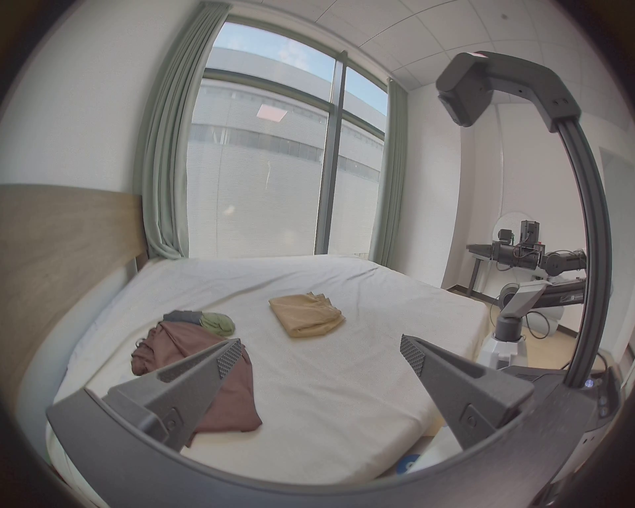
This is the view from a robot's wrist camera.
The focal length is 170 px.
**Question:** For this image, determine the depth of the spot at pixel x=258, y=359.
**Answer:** 43 cm

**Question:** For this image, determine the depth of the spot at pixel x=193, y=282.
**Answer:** 79 cm

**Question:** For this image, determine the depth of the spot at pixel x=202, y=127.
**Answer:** 105 cm

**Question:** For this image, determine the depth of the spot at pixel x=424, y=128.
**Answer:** 175 cm

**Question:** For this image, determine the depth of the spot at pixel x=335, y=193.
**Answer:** 179 cm

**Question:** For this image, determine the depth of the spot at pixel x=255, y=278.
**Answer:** 97 cm

